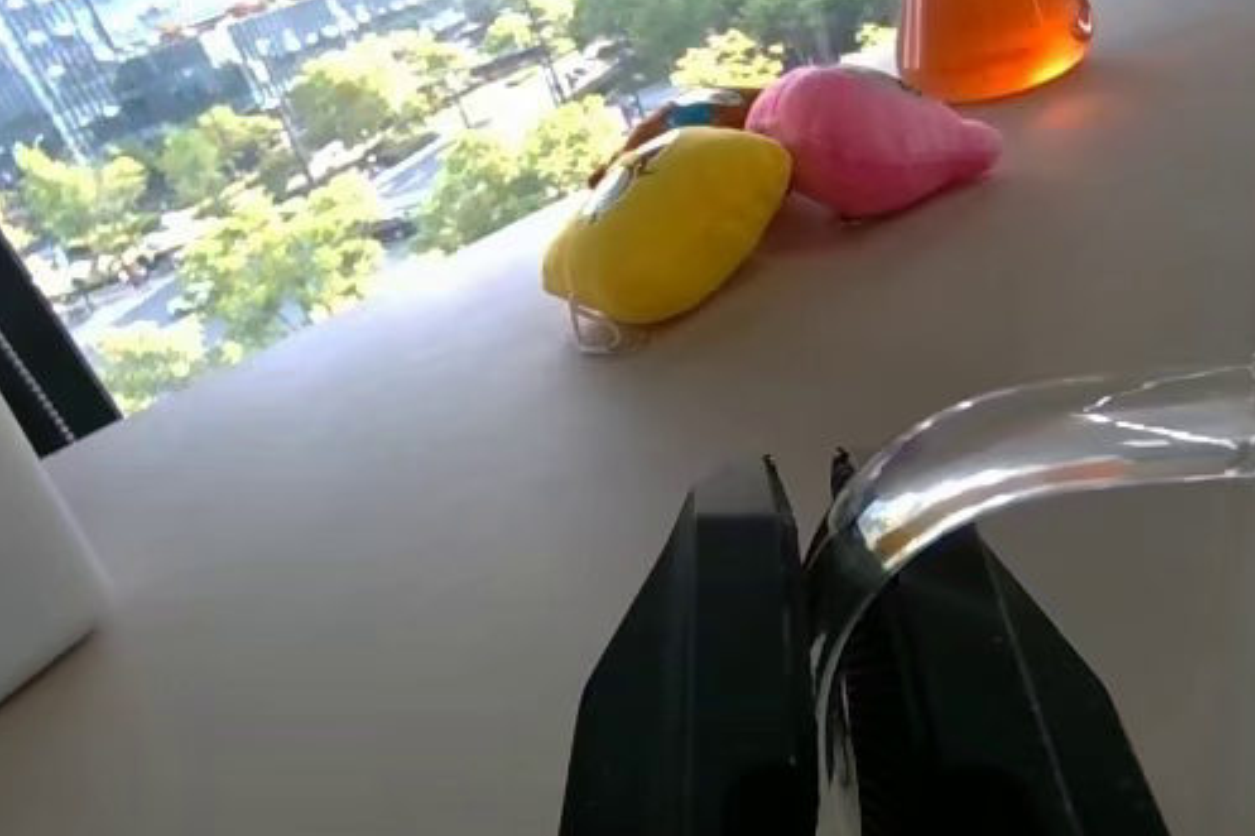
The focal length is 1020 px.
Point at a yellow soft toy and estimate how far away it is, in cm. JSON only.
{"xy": [685, 203], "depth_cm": 35.8}
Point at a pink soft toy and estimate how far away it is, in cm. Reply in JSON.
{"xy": [877, 147], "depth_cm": 37.4}
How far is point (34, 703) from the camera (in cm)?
26.9
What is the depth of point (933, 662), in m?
0.068
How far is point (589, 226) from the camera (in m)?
0.358
